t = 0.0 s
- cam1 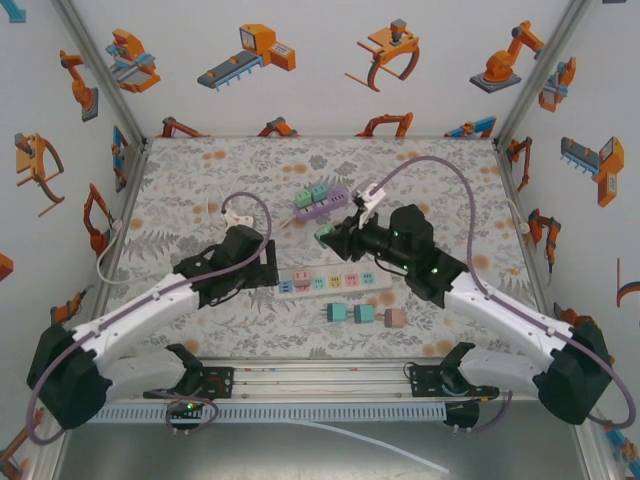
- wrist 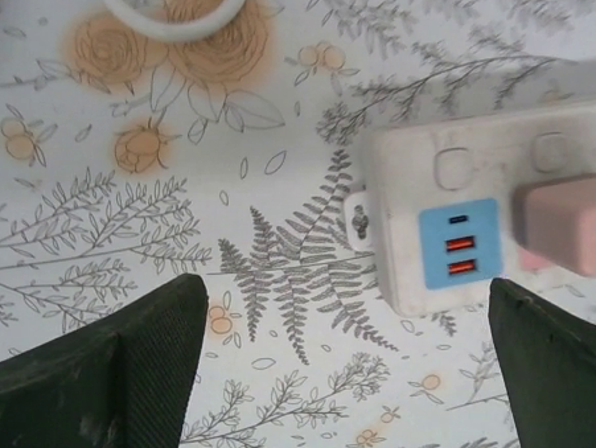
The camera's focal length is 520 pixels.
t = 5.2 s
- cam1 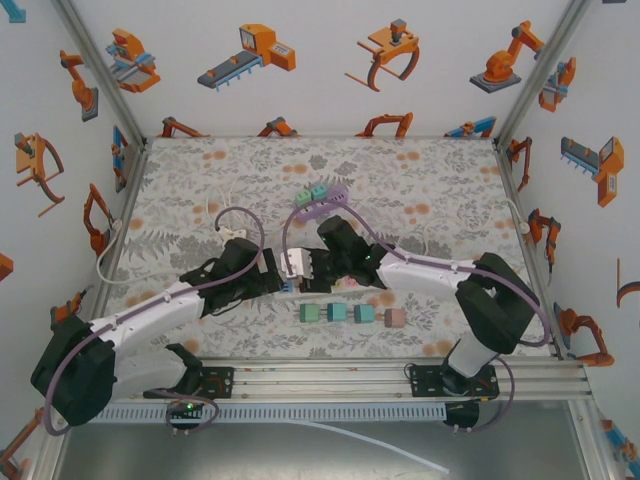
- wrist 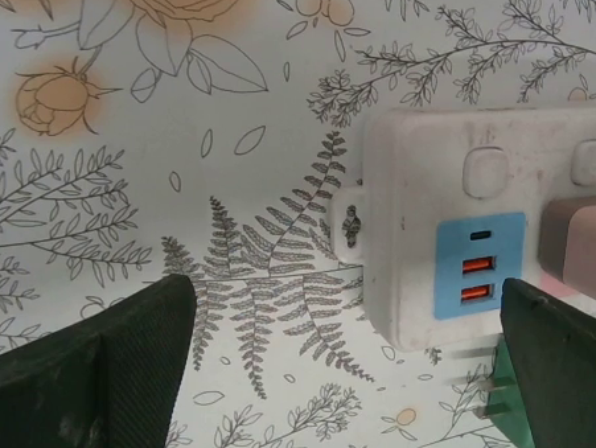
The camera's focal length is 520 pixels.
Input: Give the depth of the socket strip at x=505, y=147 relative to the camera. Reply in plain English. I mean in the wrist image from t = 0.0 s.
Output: About 20.0 cm.
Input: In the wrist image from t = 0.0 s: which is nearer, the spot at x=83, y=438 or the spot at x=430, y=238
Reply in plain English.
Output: It's the spot at x=83, y=438.
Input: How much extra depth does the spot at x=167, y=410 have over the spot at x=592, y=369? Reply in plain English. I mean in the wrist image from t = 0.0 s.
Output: By about 3.8 cm.
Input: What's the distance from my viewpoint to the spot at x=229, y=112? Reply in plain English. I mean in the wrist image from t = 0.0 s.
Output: Looks like 21.8 cm.
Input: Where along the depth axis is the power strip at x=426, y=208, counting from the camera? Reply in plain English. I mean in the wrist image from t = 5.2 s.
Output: Its depth is about 15.5 cm.
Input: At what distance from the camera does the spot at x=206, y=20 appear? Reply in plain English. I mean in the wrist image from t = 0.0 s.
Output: Close to 20.3 cm.
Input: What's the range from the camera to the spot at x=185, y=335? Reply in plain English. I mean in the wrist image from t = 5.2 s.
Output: That's 14.4 cm.
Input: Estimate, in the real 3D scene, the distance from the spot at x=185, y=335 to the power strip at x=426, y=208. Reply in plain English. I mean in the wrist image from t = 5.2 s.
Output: That's roughly 7.8 cm.
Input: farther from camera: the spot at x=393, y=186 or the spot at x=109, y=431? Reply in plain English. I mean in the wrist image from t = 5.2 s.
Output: The spot at x=393, y=186 is the more distant one.
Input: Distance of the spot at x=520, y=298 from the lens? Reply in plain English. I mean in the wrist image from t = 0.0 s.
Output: 11.9 cm from the camera.
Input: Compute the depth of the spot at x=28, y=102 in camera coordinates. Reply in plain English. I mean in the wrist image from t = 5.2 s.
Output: 14.9 cm from the camera.
